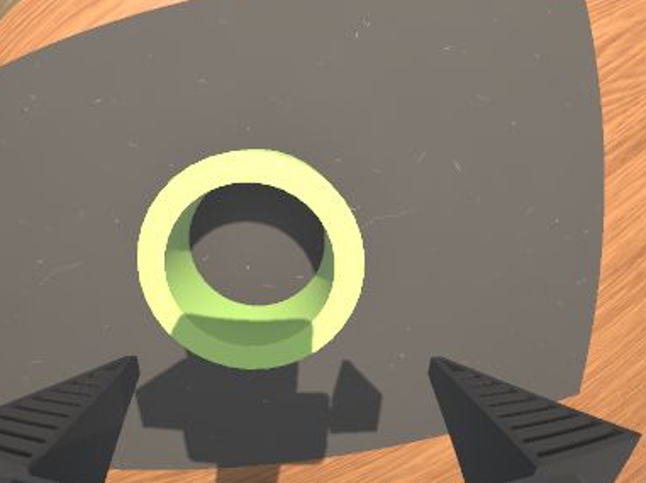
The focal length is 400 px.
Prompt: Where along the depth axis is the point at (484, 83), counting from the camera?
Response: 20.6 cm

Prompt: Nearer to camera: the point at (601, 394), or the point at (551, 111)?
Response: the point at (551, 111)

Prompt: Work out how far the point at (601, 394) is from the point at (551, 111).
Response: 24.7 cm

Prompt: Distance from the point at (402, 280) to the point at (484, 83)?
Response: 12.5 cm

